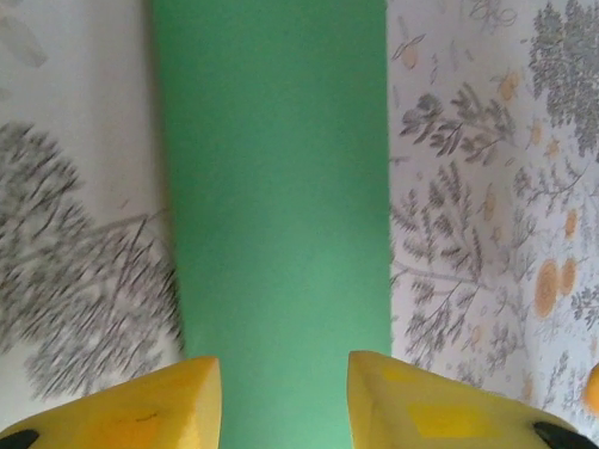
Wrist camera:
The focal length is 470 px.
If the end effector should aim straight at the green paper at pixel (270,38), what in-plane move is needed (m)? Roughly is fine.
0.00 to the left and 0.06 up
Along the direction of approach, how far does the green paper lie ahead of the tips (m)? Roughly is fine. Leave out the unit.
0.08
